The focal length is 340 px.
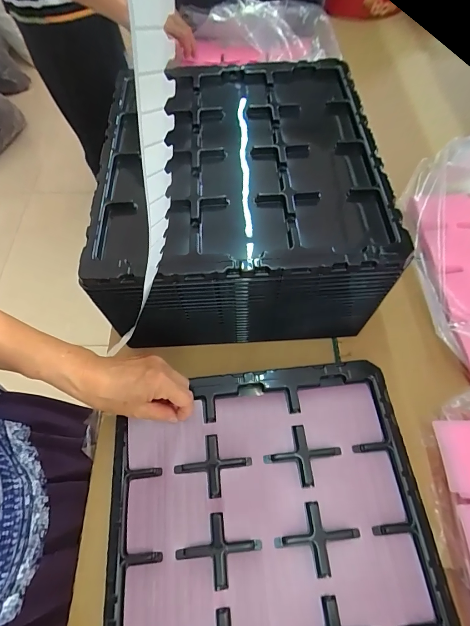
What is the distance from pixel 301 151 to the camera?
0.425 meters

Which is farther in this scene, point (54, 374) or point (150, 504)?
point (150, 504)

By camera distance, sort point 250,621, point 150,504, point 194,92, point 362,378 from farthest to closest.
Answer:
point 194,92, point 362,378, point 150,504, point 250,621

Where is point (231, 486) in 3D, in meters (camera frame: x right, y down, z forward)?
(-0.004, 0.197, 0.390)

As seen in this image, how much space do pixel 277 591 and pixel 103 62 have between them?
3.889 feet

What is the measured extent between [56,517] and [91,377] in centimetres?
20.4

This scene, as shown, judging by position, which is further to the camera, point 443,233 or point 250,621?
point 443,233

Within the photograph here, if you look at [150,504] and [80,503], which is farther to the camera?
[80,503]

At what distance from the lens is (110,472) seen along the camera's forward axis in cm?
42.4

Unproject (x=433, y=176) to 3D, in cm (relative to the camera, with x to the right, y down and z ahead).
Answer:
(30.2, -20.8, 52.2)

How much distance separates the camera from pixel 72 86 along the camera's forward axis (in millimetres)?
1049

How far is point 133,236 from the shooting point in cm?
55.1

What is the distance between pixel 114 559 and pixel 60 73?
49.20 inches

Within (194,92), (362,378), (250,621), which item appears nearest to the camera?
(250,621)

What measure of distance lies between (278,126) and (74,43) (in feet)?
2.782

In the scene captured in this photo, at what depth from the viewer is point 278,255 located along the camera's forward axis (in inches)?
13.59

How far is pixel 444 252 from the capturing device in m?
0.491

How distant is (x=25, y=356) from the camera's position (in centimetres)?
33.6

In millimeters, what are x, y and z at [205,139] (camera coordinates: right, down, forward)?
(-43, -251, 495)

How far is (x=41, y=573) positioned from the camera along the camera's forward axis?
0.387m

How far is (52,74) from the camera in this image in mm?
1027

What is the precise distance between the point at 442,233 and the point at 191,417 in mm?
443
